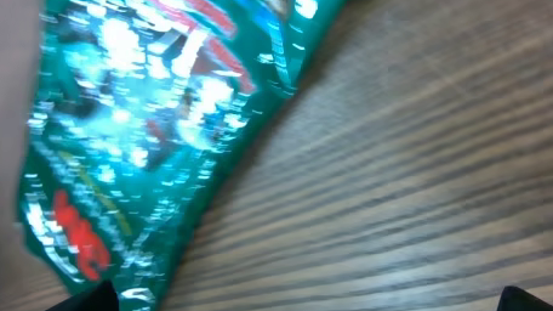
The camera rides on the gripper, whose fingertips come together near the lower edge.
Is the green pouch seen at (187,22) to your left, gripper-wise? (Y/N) Y
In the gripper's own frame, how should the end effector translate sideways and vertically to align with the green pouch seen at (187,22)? left by 45 millimeters / up by 57 millimeters
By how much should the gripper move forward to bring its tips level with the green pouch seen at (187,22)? 83 millimeters
